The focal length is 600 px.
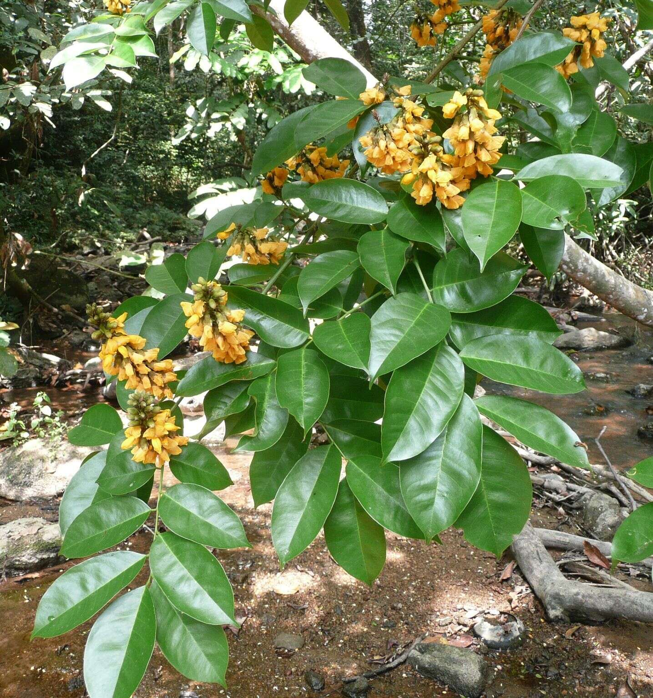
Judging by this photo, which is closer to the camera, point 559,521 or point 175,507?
point 175,507

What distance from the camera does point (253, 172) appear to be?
1.06m

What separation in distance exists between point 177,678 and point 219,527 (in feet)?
5.16

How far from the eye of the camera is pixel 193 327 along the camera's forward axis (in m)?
0.82

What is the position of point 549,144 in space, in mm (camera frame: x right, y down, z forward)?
(351, -322, 946)

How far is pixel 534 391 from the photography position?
17.1 ft

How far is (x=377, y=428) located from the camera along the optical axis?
0.87 metres

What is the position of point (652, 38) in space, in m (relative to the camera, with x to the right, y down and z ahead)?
(1.42, -1.36, 2.63)

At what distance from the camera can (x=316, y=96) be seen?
662 cm

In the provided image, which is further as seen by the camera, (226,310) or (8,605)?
(8,605)

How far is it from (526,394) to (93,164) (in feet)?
25.1

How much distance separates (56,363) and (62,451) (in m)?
2.09

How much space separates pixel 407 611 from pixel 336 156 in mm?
1907

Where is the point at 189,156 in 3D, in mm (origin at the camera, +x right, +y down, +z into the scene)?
(-2423, -3401, 10641)

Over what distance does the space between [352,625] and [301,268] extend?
1.76m

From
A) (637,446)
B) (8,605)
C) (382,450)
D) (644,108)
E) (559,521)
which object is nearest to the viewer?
(382,450)

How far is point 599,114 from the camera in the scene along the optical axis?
938 mm

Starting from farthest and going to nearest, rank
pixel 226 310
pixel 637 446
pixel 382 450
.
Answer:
pixel 637 446
pixel 226 310
pixel 382 450

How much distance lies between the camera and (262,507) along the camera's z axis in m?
3.13

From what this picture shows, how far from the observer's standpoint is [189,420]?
14.7 feet

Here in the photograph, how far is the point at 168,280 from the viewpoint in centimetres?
110

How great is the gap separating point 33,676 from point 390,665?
123 centimetres
